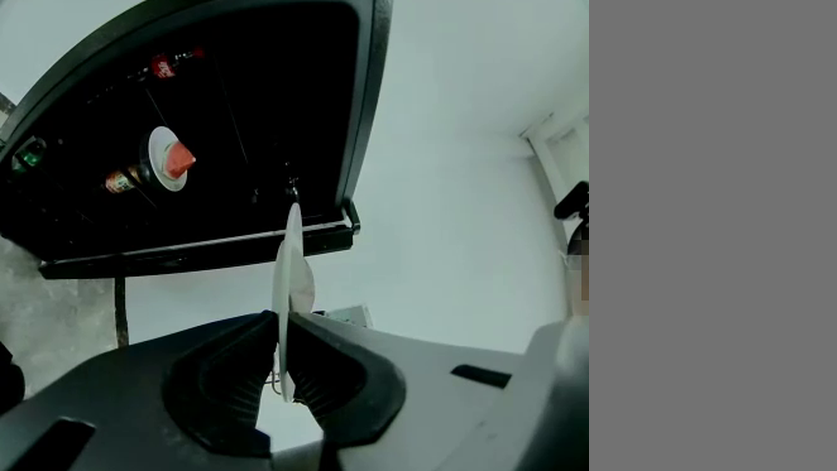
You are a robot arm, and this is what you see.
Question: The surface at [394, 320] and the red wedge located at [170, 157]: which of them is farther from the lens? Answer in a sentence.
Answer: That's the surface at [394, 320].

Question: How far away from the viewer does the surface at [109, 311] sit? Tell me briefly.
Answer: About 66.5 centimetres from the camera.

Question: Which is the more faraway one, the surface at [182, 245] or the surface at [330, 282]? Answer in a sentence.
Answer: The surface at [330, 282] sits farther back.

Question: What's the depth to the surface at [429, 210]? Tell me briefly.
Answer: Roughly 78.2 centimetres.

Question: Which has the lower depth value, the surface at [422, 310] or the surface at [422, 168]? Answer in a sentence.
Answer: It looks like the surface at [422, 310] is nearer.

